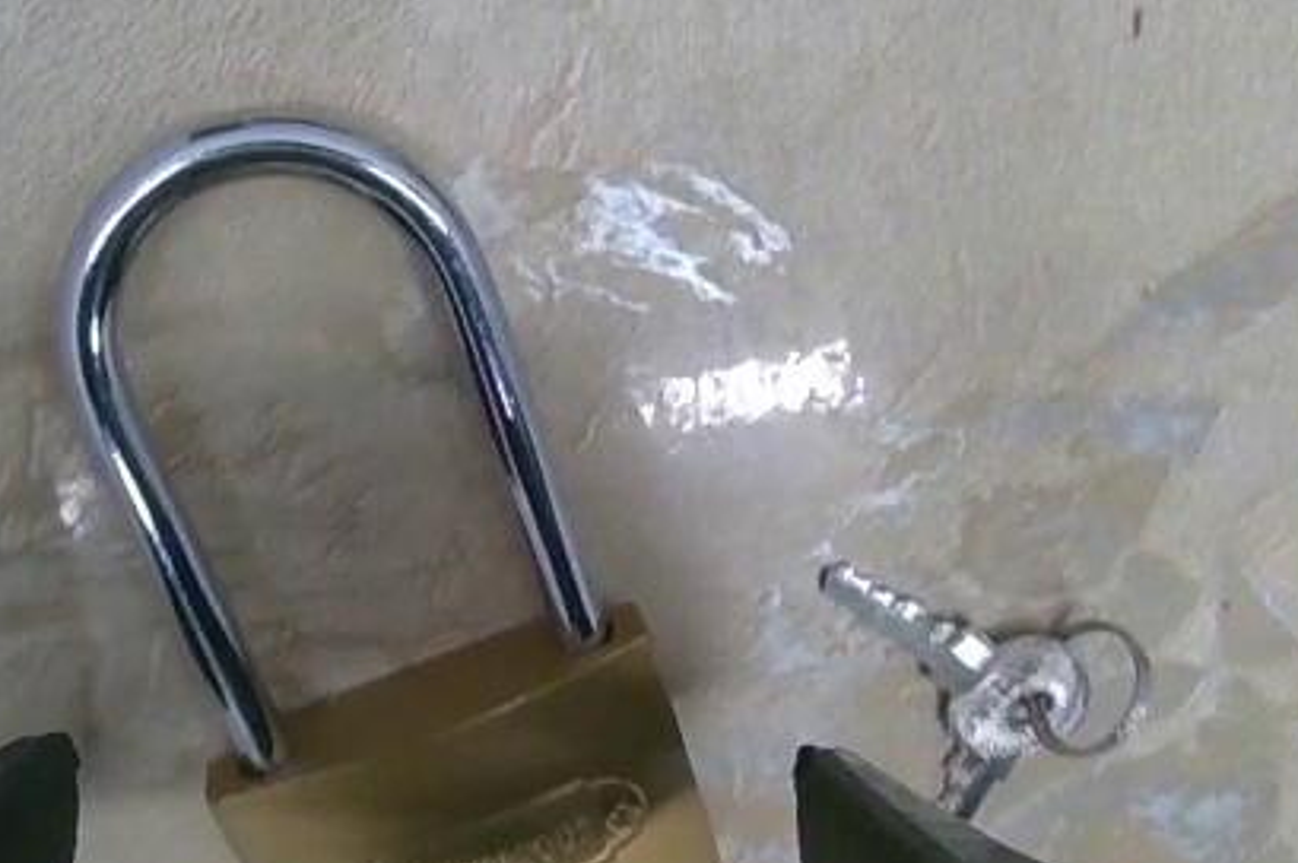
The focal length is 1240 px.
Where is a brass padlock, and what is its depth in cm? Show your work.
Location: (474, 858)
Edges: (181, 628), (555, 498)
Span in pixels = √((555 − 181)² + (628 − 498)²) = 396 px
Real span ≈ 4.7 cm
Distance = focal length × real span / span in pixels = 1240 × 4.7 / 396 = 14.7 cm
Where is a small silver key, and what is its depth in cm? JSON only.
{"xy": [944, 645], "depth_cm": 16.9}
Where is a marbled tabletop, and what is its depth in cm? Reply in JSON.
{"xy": [1052, 112], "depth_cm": 14.1}
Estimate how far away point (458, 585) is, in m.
0.15
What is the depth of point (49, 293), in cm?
13.1
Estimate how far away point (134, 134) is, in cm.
12.6
